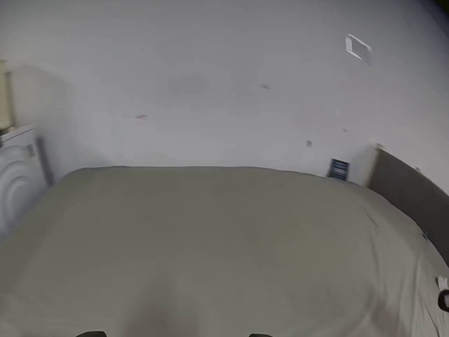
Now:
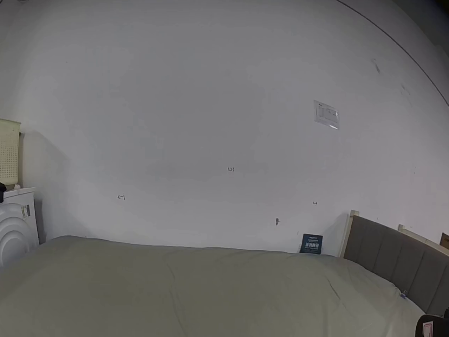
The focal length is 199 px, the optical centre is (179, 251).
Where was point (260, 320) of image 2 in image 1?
[328, 242]
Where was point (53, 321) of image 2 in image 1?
[111, 269]
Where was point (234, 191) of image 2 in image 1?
[268, 109]
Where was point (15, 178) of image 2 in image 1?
[8, 120]
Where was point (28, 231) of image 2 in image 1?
[34, 174]
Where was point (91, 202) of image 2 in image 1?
[104, 127]
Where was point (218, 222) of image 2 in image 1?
[251, 141]
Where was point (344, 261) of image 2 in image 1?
[370, 191]
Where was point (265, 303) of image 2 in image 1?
[325, 225]
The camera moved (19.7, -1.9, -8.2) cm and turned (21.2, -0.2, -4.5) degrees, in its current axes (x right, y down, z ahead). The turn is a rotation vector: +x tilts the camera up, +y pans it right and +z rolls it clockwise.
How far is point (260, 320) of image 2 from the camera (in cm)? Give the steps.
Match in image 1: (328, 242)
Lens distortion: too large to triangulate
Estimated depth ~ 53.8 cm
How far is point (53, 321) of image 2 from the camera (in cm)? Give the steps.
Match in image 1: (111, 269)
Lens distortion: too large to triangulate
Estimated depth ~ 46.7 cm
